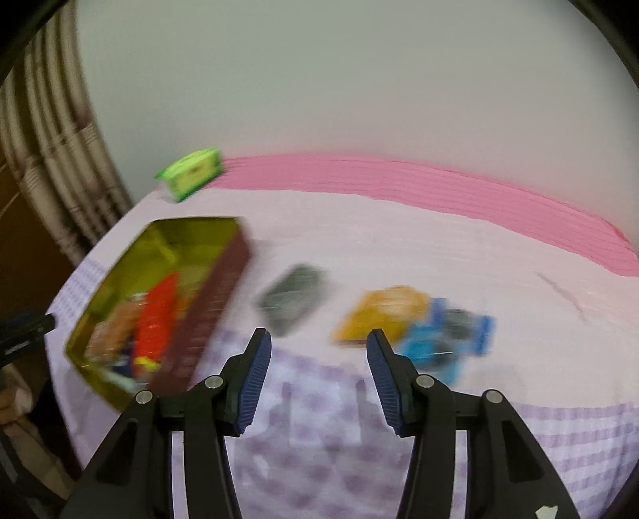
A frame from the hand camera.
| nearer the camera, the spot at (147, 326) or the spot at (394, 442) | spot at (394, 442) |
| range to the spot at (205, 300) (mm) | 209 |
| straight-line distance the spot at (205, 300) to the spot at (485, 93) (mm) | 537 |
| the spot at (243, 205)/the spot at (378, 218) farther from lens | spot at (243, 205) |
